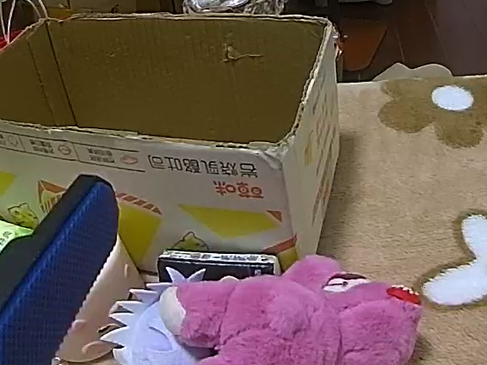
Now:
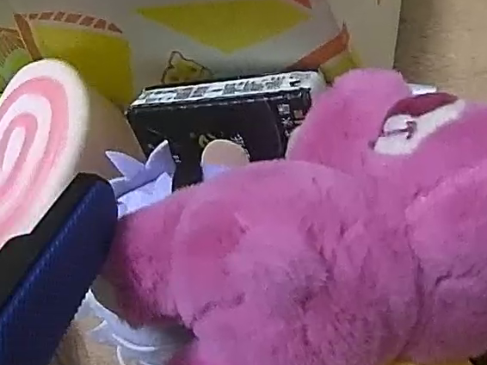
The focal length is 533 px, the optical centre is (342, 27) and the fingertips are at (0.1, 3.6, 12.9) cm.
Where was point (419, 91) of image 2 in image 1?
[344, 272]
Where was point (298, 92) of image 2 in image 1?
[267, 264]
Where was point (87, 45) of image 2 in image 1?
[130, 216]
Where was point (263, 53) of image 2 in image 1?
[245, 241]
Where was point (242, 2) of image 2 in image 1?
[244, 212]
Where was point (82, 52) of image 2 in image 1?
[125, 219]
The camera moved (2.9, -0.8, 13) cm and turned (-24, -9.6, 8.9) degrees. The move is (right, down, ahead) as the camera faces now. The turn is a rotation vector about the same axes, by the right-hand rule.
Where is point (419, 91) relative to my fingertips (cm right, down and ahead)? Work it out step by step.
Same point in image 1: (344, 272)
Lens distortion: too large to triangulate
Depth by eye ≈ 12.9 cm
Right of the camera = (x − centre x) × depth ÷ focal length = (419 − 342) × 12.9 ÷ 533 = 1.9 cm
Down from the camera = (y − centre y) × depth ÷ focal length = (91 − 27) × 12.9 ÷ 533 = 1.5 cm
From the fingertips = (right, down, depth) − fingertips = (1.9, 1.5, 12.9) − (0.1, 3.6, 12.9) = (1.8, -2.1, 0.0) cm
Between the fingers? no
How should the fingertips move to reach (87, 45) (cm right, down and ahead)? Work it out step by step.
Same point in image 1: (130, 216)
Lens distortion: large, but it mostly cancels out here
Without the rotation = (130, 216) rotated by (24, 9.6, -8.9) degrees = (250, 3)
Shift in x = 250 − 87 = 163 px
Pixels from centre = 250 − 342 = -92 px
Depth = (focal length × move right − pixels from centre × move ahead) ÷ shift = (533 × 2.9 − (-92) × 13) ÷ 163 = (1545.7 − (-1196)) ÷ 163 = 2741.7 ÷ 163 = 16.8 cm
Right of the camera ≈ -8.7 cm
Down from the camera ≈ 0.6 cm
From the fingertips = (right, down, depth) − fingertips = (-8.7, 0.6, 16.8) − (0.1, 3.6, 12.9) = (-8.8, -3.0, 3.9) cm
Between the fingers? no
